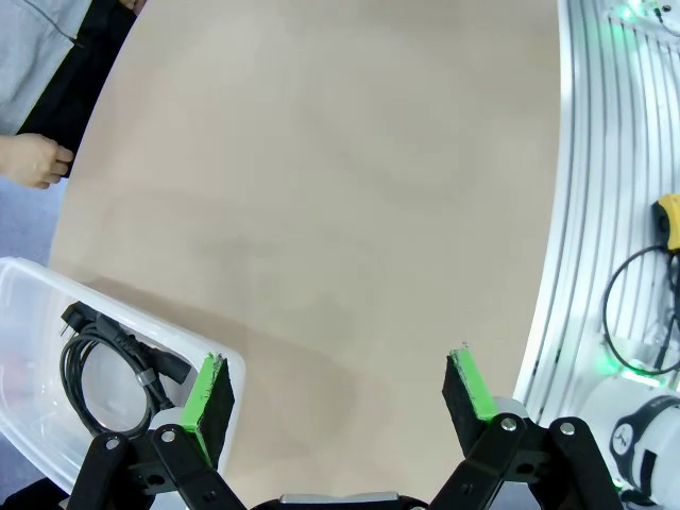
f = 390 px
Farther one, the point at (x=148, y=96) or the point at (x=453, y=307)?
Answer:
The point at (x=148, y=96)
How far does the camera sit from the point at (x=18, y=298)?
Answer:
Approx. 13.7 inches
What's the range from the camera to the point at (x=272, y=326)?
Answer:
Approx. 14.8 inches
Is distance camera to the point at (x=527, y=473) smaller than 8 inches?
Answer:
Yep
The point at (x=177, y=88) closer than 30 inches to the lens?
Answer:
Yep
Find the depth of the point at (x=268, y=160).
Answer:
Approx. 15.5 inches
